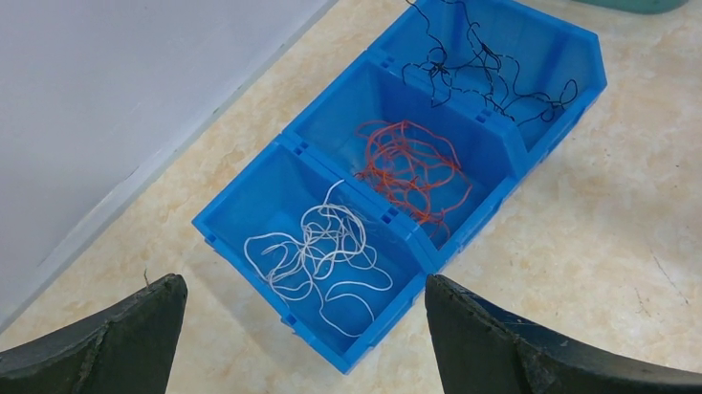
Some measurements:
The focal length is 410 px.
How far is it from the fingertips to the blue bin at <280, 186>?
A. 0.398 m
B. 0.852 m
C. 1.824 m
A

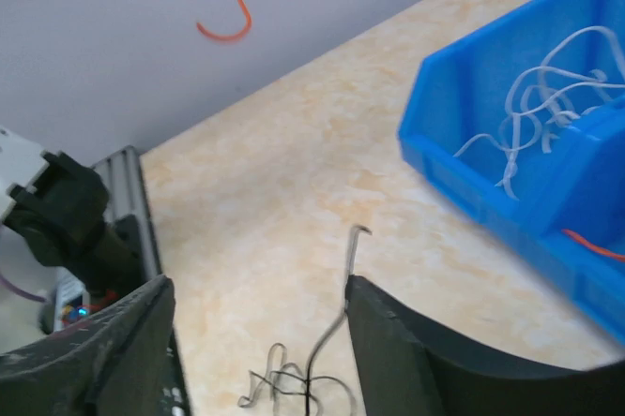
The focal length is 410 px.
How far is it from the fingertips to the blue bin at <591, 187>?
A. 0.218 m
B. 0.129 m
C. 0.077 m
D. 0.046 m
A

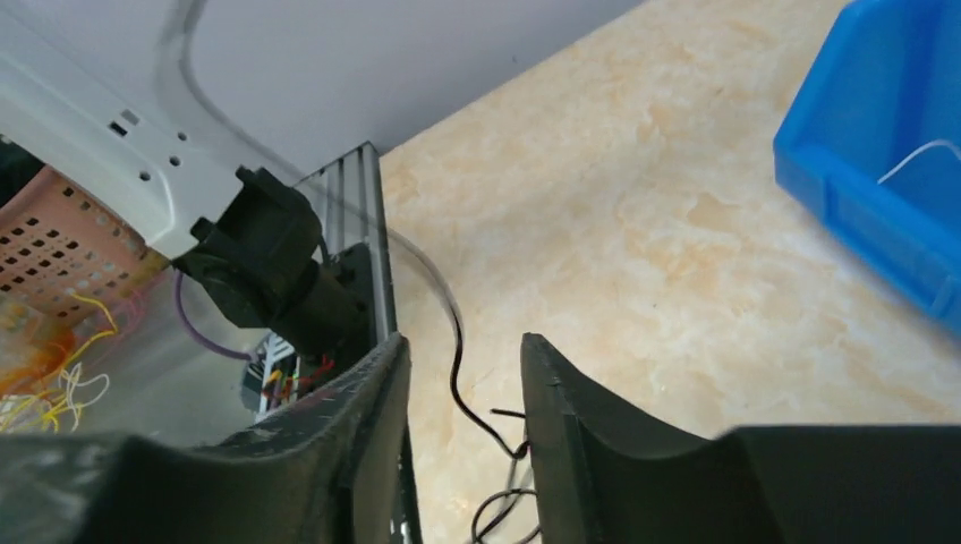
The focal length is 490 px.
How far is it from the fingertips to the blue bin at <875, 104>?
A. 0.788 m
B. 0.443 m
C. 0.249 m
C

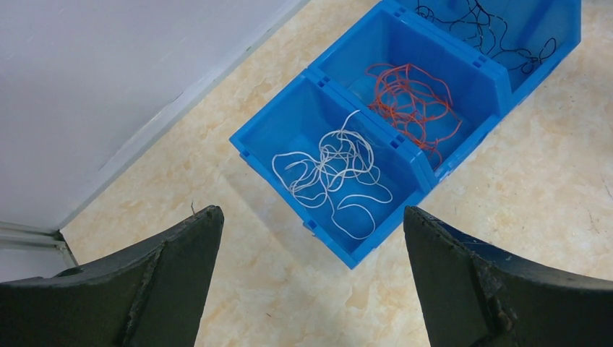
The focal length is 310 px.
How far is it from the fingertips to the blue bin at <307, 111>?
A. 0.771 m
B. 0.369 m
B

